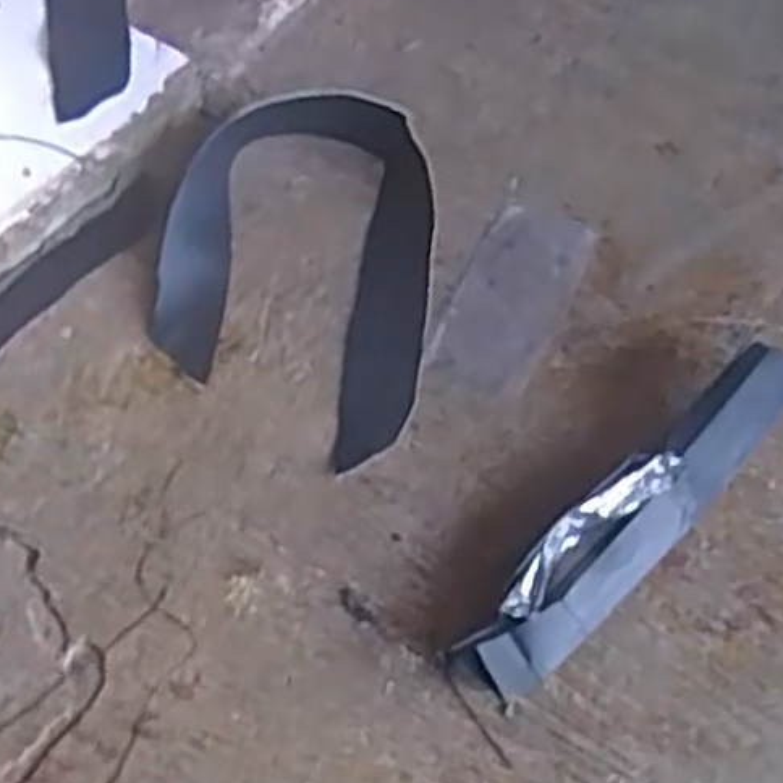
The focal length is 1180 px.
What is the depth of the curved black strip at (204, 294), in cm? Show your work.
Endpoints: (334, 92), (334, 473)
Actual size ≈ 17.6 cm
Apparent size = 473 − 92 = 381 px
Depth = focal length × actual size / apparent size = 1180 × 17.6 / 381 = 54.5 cm
